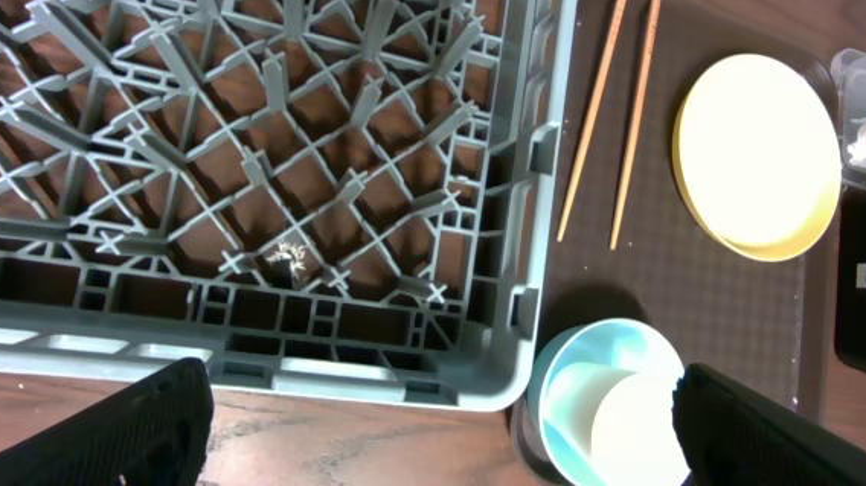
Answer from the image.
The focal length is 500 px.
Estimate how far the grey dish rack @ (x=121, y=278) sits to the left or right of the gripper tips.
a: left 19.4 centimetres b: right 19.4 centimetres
a: left 19.4 centimetres

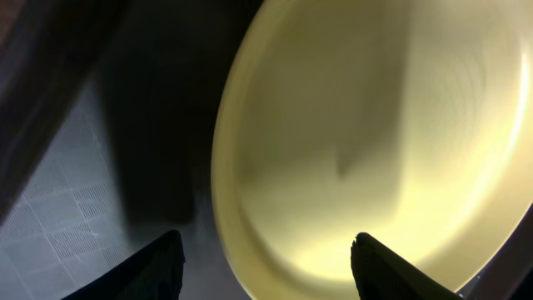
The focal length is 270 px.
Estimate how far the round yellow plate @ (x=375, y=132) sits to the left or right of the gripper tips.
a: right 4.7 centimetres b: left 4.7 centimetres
a: right 4.7 centimetres

